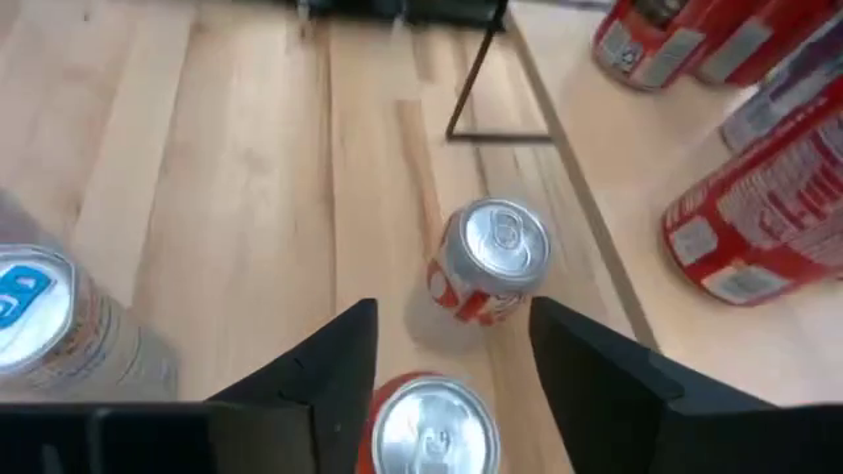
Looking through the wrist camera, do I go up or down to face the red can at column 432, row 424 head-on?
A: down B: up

A

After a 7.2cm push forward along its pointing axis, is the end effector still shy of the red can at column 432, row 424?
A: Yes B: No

B

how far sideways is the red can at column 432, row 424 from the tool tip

0.5cm to the left

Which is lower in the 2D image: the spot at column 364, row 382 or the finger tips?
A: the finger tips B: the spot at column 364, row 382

B

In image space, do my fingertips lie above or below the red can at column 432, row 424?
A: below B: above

B

